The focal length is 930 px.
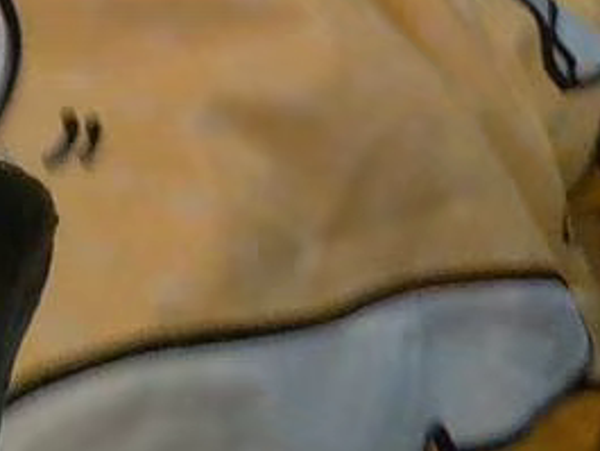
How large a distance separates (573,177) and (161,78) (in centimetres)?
18.1

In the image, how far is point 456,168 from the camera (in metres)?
0.28

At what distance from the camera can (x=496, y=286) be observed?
0.29m

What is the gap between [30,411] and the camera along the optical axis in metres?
0.21

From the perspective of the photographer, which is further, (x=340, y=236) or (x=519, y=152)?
(x=519, y=152)

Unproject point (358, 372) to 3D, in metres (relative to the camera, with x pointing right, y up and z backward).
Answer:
(0.016, -0.039, -0.253)

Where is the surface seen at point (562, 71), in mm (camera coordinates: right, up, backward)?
(100, 59, -352)

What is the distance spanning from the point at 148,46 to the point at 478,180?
0.11 m

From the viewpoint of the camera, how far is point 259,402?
0.23 m

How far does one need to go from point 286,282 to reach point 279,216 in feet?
0.06

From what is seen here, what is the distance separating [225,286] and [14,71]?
0.292 ft

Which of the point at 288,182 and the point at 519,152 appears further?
the point at 519,152

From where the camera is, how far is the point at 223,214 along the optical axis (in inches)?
9.68

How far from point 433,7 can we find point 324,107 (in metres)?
0.08

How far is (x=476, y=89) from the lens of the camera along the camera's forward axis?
310 mm

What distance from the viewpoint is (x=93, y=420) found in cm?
21.0

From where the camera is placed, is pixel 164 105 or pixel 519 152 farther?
pixel 519 152

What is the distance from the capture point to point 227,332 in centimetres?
23.2

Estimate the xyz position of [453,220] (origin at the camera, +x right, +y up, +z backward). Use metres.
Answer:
(0.047, 0.002, -0.282)

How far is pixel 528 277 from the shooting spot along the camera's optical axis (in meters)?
0.30

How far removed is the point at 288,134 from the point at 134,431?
9.2 cm
